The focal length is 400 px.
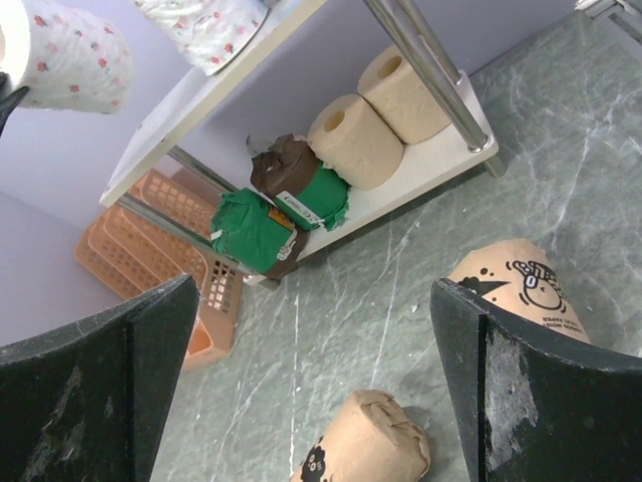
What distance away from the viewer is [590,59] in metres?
0.55

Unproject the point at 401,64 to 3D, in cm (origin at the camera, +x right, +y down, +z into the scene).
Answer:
(10.0, -23.6, 53.5)

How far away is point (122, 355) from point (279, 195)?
0.53 metres

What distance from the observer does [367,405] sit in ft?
1.35

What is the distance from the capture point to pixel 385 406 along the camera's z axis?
1.400ft

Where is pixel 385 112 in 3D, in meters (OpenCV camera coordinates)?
(0.083, -0.182, 0.573)

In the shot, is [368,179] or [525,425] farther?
[368,179]

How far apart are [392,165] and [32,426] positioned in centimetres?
58.0

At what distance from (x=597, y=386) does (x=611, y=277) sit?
1.367 feet

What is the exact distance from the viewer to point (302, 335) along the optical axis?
2.182 feet

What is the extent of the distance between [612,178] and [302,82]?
526mm

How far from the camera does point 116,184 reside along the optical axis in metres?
0.56

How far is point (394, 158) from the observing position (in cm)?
60.5

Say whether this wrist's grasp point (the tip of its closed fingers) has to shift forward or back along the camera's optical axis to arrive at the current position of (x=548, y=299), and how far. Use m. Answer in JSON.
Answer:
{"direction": "forward", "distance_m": 0.198}

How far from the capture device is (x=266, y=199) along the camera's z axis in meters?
0.66

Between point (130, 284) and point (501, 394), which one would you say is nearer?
point (501, 394)

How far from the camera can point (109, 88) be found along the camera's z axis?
43.8cm

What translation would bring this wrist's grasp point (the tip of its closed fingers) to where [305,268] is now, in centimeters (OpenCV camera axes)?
(-4.1, 4.1, 60.5)

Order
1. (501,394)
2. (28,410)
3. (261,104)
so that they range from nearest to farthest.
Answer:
1. (28,410)
2. (501,394)
3. (261,104)

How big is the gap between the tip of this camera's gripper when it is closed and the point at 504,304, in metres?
0.27

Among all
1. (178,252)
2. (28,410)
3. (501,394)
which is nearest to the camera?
(28,410)

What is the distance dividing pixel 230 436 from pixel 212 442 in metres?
0.05

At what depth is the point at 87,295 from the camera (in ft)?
3.14

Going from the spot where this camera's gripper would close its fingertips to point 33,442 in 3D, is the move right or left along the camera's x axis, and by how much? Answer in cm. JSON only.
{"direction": "left", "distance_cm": 4.6}

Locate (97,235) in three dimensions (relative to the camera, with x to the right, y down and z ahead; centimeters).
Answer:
(-54.7, -0.6, 92.9)

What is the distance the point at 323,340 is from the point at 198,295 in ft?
1.64
